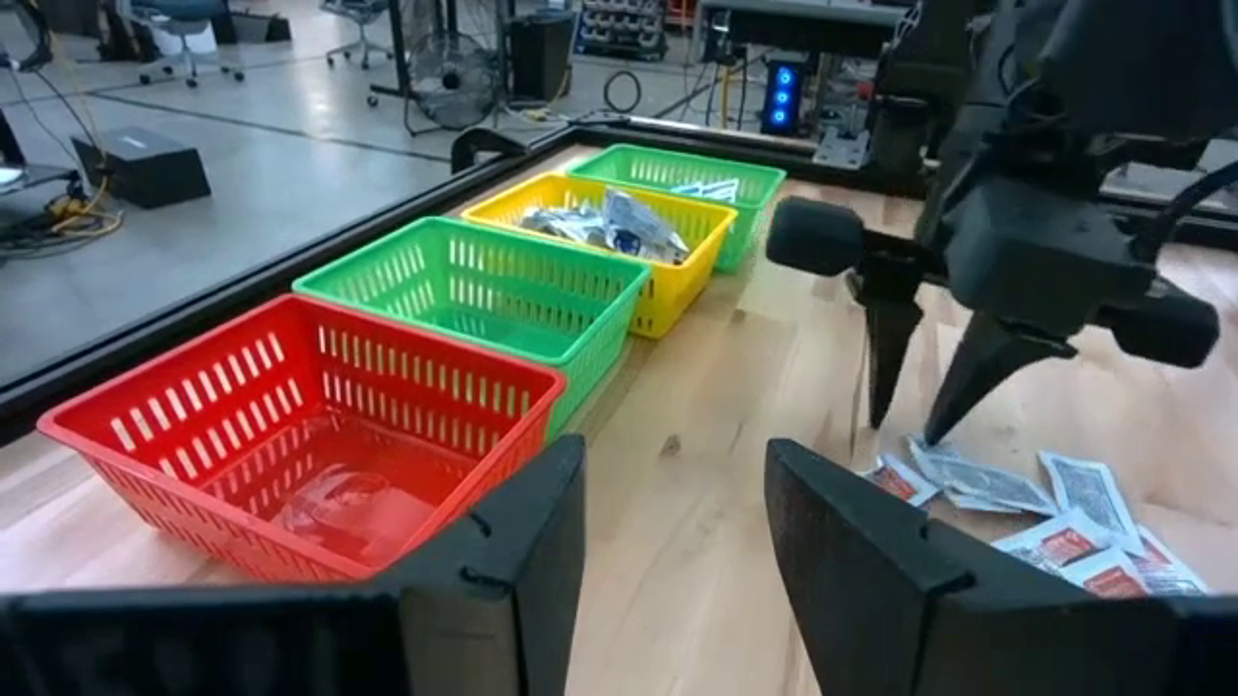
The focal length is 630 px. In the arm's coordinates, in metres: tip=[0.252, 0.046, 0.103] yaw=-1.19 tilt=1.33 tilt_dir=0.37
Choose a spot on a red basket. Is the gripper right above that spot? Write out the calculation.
Red basket: pixel (316, 389)
Spot straight below the gripper: below the picture
Error right in the picture ≈ -0.168 m
Error up in the picture ≈ 0.181 m
Picture right, in the arm's axes = (cos(yaw), sin(yaw)) = (cos(-1.19), sin(-1.19)) = (0.372, -0.928)
Picture up, in the arm's axes = (-sin(yaw), cos(yaw)) = (0.928, 0.372)
Move = error right · picture right + error up · picture up = -0.168 · (0.372, -0.928) + 0.181 · (0.928, 0.372) = (0.105, 0.223) m
Goal = tip + move = (0.252, 0.046) + (0.105, 0.223) = (0.357, 0.269) m
Length of the move = √(0.105² + 0.223²) = 0.246 m
Lined up (within 0.02 m)? 0.246 ≥ 0.02, so no
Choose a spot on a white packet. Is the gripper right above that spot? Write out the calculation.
White packet: pixel (1086, 486)
Spot straight below the gripper: below the picture
Error right in the picture ≈ 0.229 m
Error up in the picture ≈ 0.145 m
Picture right, in the arm's axes = (cos(yaw), sin(yaw)) = (cos(-1.19), sin(-1.19)) = (0.372, -0.928)
Picture up, in the arm's axes = (-sin(yaw), cos(yaw)) = (0.928, 0.372)
Move = error right · picture right + error up · picture up = 0.229 · (0.372, -0.928) + 0.145 · (0.928, 0.372) = (0.220, -0.159) m
Goal = tip + move = (0.252, 0.046) + (0.220, -0.159) = (0.472, -0.113) m
Length of the move = √(0.220² + (-0.159)²) = 0.271 m
Lined up (within 0.02 m)? 0.271 ≥ 0.02, so no
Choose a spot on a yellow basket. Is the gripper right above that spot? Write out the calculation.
Yellow basket: pixel (685, 209)
Spot straight below the gripper: below the picture
Error right in the picture ≈ 0.039 m
Error up in the picture ≈ 0.384 m
Picture right, in the arm's axes = (cos(yaw), sin(yaw)) = (cos(-1.19), sin(-1.19)) = (0.372, -0.928)
Picture up, in the arm's axes = (-sin(yaw), cos(yaw)) = (0.928, 0.372)
Move = error right · picture right + error up · picture up = 0.039 · (0.372, -0.928) + 0.384 · (0.928, 0.372) = (0.371, 0.107) m
Goal = tip + move = (0.252, 0.046) + (0.371, 0.107) = (0.623, 0.153) m
Length of the move = √(0.371² + 0.107²) = 0.386 m
Lined up (within 0.02 m)? 0.386 ≥ 0.02, so no
